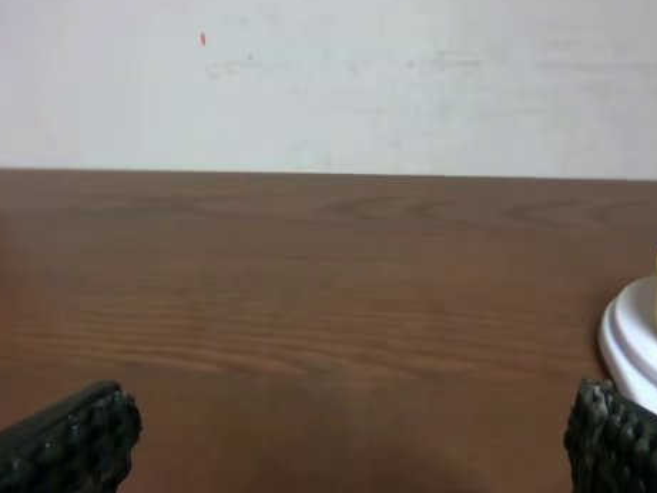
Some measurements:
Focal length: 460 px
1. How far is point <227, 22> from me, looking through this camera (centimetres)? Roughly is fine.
Estimated at 51 centimetres.
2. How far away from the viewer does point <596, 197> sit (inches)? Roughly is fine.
That's 21 inches.
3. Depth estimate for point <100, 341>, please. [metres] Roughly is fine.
0.34 metres from the camera.
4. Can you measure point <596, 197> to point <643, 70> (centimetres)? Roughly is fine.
Straight line: 15 centimetres.
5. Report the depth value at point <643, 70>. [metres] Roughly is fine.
I'd say 0.51 metres.
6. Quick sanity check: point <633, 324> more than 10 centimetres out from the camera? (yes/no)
Yes.
